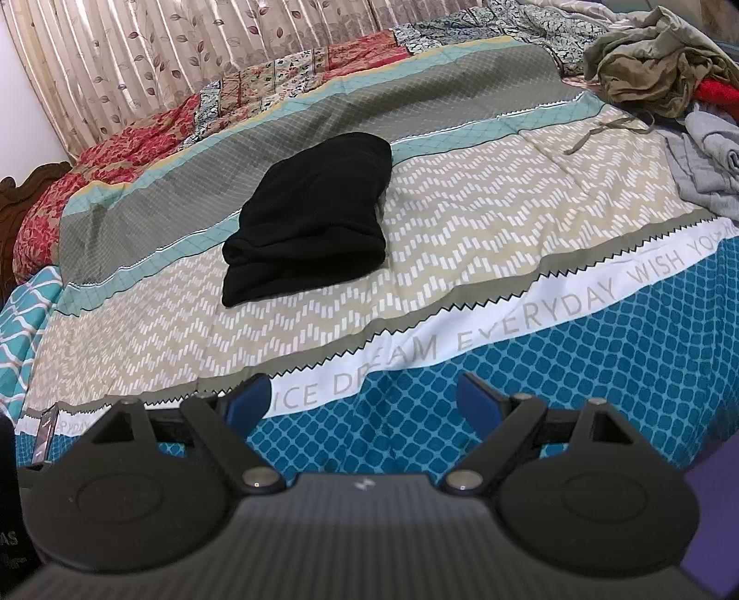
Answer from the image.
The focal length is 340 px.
The point at (123, 258) and the point at (425, 19): which one is nearer to the camera?
(a) the point at (425, 19)
(b) the point at (123, 258)
=> (b)
How far does the camera sit from the point at (186, 51)?
(a) 51 inches
(b) 36 inches
=> (b)
What's the camera depth reading for the point at (342, 39)?
(a) 40 inches
(b) 59 inches
=> (a)
Depth reading at the point at (572, 368)?
(a) 8 inches
(b) 4 inches
=> (a)
